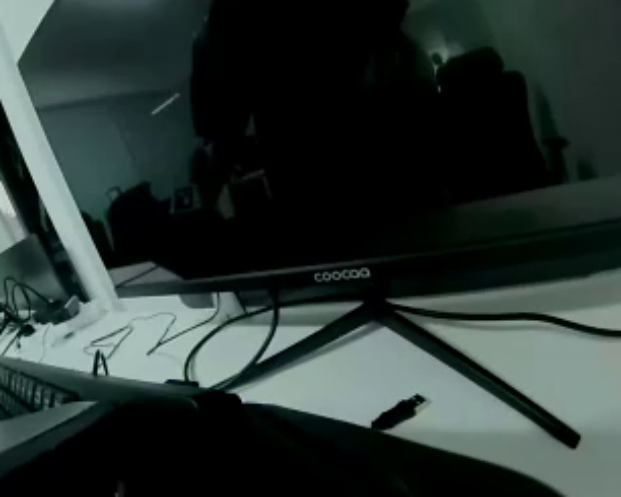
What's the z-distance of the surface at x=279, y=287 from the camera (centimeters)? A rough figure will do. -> About 27 cm
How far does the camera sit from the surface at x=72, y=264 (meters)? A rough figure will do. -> About 0.67 m
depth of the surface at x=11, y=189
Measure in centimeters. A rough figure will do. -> About 102 cm
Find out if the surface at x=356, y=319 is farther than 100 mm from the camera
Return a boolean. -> True
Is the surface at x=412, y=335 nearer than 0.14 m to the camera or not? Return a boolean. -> False
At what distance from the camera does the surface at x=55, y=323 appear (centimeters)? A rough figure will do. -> About 49 cm
